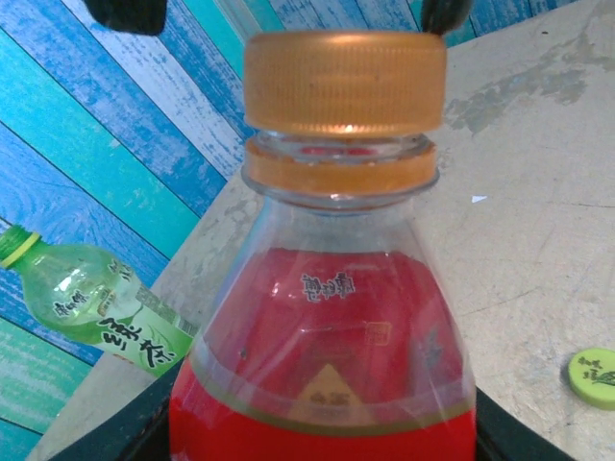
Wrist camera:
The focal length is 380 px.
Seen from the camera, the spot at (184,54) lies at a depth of 678 mm.
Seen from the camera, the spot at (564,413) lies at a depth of 202 mm.
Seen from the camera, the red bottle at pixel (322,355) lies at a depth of 55 mm.
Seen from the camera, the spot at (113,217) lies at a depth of 570 mm.
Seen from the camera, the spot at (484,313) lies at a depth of 265 mm.
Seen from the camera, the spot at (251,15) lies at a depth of 745 mm.
